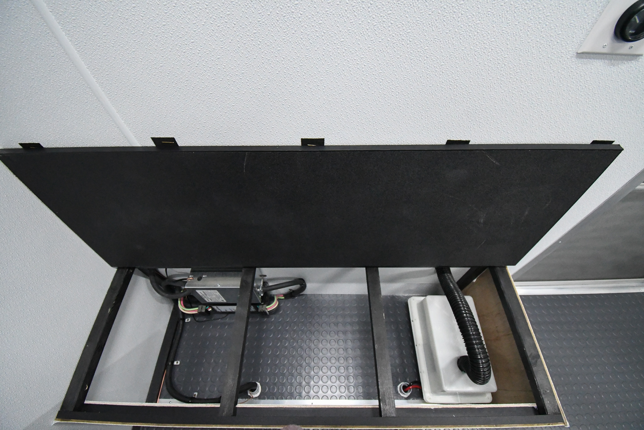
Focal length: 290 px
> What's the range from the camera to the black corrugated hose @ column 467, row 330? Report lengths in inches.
38.2 inches
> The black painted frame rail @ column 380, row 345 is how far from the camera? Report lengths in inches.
33.6 inches
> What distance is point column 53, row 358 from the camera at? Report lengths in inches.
33.6 inches
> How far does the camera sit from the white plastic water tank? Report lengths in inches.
42.4 inches
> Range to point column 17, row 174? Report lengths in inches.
28.8 inches
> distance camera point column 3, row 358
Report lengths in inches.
29.5 inches
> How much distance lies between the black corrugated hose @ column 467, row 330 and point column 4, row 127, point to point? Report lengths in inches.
55.1 inches
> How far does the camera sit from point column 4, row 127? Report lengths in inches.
27.4 inches
